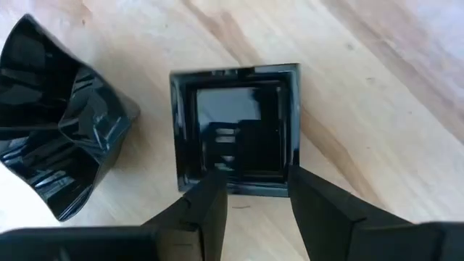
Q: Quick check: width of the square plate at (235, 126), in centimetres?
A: 6.3 cm
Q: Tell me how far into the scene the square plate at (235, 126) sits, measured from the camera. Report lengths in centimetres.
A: 11.5 cm
